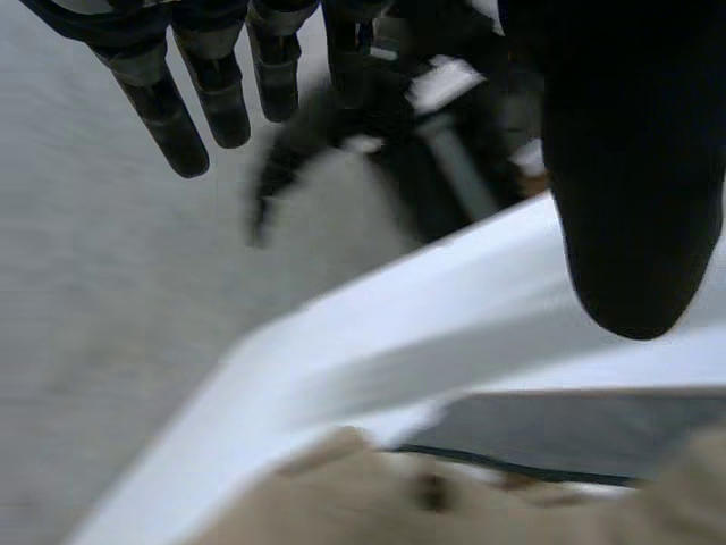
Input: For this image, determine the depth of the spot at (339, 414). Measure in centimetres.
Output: ~42.6 cm.
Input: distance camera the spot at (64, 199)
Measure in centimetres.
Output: ~72.1 cm.
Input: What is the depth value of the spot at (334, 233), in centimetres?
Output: ~134.6 cm.
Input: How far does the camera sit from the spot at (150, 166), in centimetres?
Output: ~88.4 cm.
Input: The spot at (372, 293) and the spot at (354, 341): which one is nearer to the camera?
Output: The spot at (354, 341).
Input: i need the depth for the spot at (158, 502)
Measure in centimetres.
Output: ~50.0 cm.
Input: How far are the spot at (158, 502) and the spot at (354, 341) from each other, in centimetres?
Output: ~28.8 cm.
